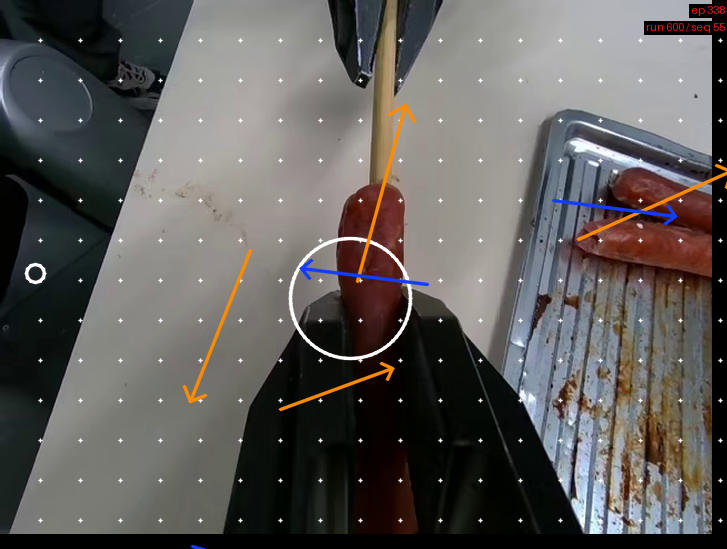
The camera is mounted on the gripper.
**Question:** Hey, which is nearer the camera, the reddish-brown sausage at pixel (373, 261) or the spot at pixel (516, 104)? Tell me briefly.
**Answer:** The reddish-brown sausage at pixel (373, 261), I think.

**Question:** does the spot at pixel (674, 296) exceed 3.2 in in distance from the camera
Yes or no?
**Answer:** Yes.

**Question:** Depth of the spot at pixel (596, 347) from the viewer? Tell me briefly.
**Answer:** It's roughly 6.7 in from the lens.

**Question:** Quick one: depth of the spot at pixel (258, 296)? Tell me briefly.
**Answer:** About 6.7 in from the camera.

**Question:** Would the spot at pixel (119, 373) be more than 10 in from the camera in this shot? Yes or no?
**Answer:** No.

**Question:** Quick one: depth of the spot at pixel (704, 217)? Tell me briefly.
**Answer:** The depth is 7.0 in.

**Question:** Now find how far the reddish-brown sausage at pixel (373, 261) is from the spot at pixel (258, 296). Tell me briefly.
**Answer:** approx 3.8 in

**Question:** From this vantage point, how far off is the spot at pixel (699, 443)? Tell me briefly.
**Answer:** The camera is 6.3 in from the spot at pixel (699, 443).

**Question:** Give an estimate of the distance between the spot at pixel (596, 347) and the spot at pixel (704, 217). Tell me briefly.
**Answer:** About 2.9 in, straight-line.

